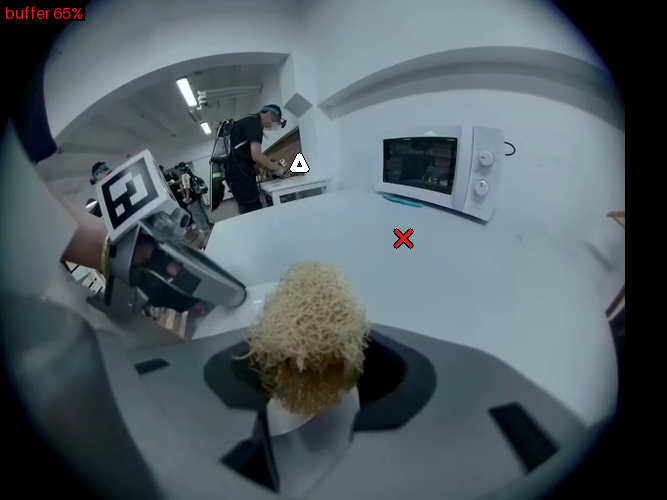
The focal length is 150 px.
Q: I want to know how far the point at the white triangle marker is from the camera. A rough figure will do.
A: It's about 201 cm away.
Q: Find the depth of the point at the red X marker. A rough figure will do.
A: Looks like 26 cm.
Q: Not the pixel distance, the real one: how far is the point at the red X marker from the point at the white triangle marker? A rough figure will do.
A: ~221 cm
